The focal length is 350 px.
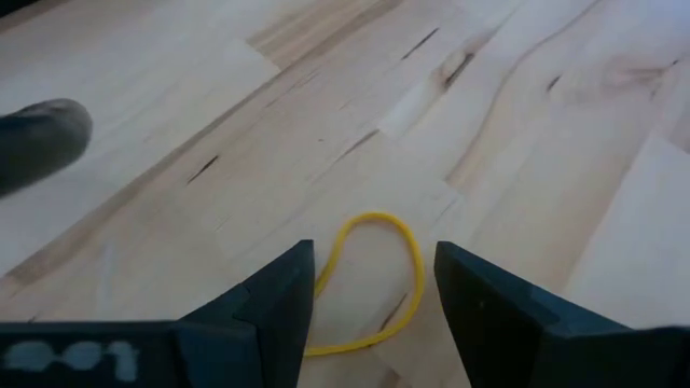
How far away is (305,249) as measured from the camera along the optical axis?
0.099 m

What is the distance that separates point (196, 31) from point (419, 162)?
0.107 metres

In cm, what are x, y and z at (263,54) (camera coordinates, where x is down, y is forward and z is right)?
(-5.9, 14.4, -3.5)

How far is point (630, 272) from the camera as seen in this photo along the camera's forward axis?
0.124m

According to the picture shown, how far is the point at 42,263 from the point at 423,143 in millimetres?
131

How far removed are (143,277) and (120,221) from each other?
0.021 m

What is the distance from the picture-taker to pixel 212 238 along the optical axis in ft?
0.366

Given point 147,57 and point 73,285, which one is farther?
point 147,57

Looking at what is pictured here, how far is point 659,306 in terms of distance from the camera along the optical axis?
0.119 metres

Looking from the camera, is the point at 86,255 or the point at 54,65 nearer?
the point at 86,255

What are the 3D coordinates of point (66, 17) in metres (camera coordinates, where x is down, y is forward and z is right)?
(-0.073, 0.140, -0.114)

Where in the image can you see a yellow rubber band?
[371, 274]

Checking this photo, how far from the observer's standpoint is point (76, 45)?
5.32 inches

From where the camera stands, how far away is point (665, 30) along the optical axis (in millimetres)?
181

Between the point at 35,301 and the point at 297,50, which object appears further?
the point at 297,50

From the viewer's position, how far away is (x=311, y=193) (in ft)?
0.400

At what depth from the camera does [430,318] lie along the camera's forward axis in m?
0.109

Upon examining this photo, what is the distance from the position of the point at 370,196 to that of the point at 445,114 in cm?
5.0
